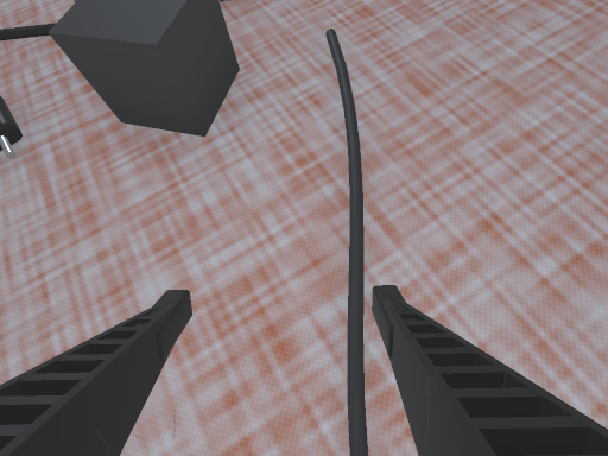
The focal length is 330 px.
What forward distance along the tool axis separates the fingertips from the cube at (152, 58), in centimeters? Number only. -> 6.4
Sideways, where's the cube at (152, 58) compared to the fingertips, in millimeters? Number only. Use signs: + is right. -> -62
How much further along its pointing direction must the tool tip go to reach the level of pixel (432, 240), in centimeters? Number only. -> 4.5
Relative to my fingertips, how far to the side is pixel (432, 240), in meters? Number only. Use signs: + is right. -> +0.067
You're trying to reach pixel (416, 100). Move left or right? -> right
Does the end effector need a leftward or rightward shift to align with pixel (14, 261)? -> left
